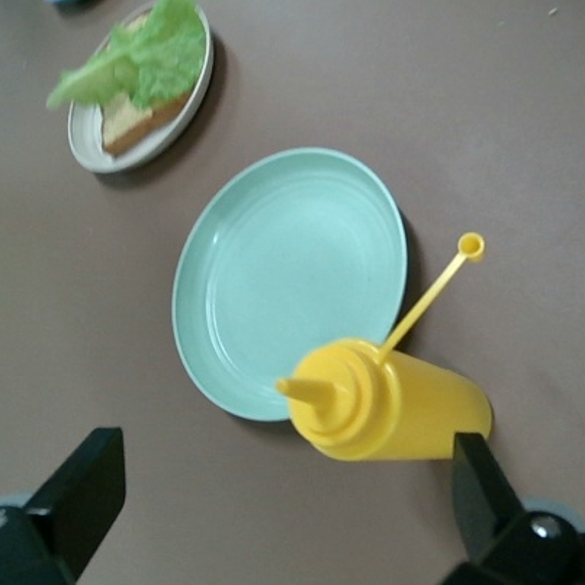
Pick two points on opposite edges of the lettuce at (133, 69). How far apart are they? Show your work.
Real span ≈ 14.5 cm
Edge pixels: (79, 102), (202, 27)
Span in pixels = √((202 - 79)² + (102 - 27)²) = 144 px
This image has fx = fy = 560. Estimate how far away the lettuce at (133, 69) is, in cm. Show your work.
Distance = focal length × real span / span in pixels = 560 × 14.5 / 144 = 56.4 cm
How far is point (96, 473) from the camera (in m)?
0.132
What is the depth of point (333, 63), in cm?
47.7
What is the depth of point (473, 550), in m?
0.126
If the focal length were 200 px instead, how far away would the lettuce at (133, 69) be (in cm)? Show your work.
Distance = focal length × real span / span in pixels = 200 × 14.5 / 144 = 20.1 cm
